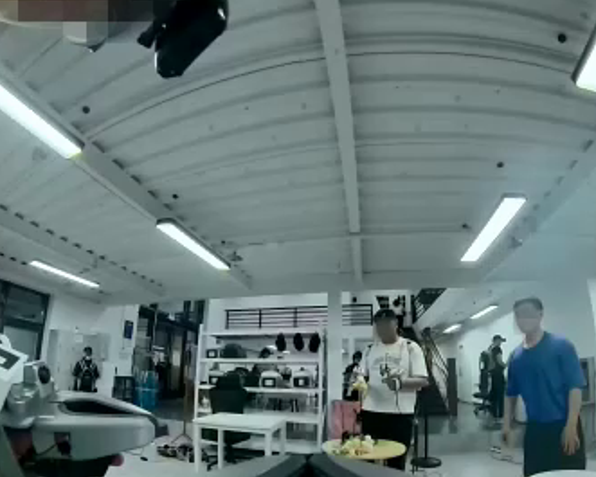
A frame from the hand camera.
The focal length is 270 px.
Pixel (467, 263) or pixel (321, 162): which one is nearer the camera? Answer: Pixel (321, 162) is nearer the lens.
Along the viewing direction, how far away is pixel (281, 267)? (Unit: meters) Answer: Somewhere near 4.35 metres.
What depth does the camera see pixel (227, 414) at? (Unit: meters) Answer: Close to 2.59 metres.
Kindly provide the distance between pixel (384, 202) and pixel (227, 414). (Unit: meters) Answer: They're about 2.87 metres apart.
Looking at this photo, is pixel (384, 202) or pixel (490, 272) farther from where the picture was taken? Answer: The more distant is pixel (490, 272).
